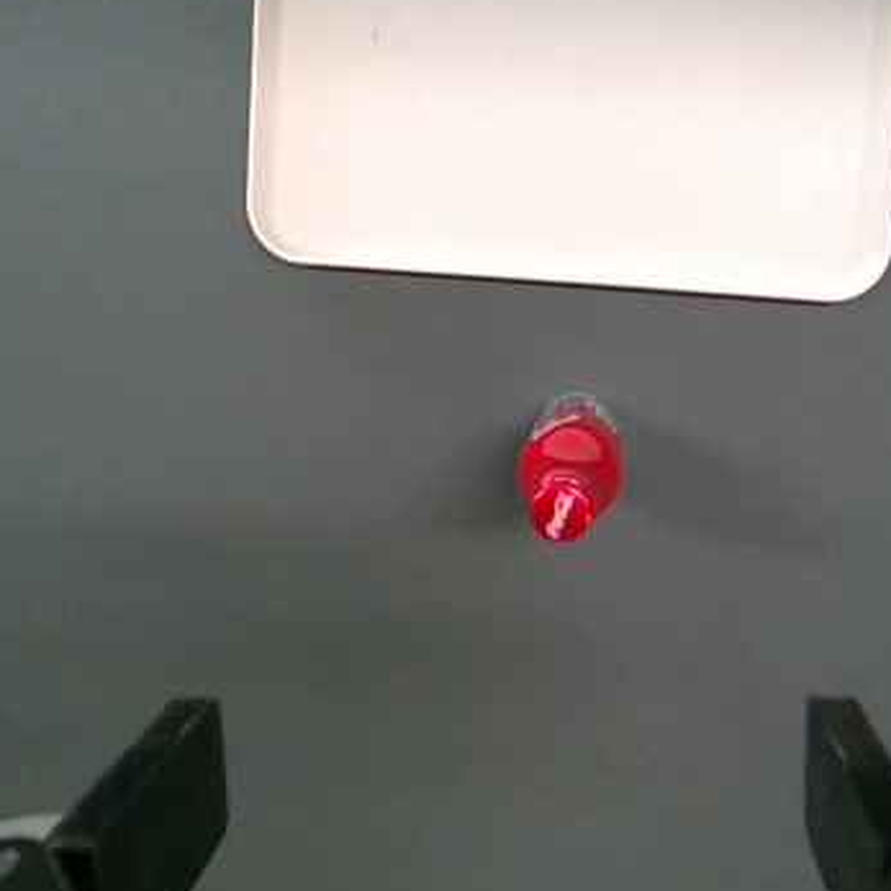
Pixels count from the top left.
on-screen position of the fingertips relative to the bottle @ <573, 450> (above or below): Below.
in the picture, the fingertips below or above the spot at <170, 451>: Below.
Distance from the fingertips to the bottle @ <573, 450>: 31.3 centimetres.
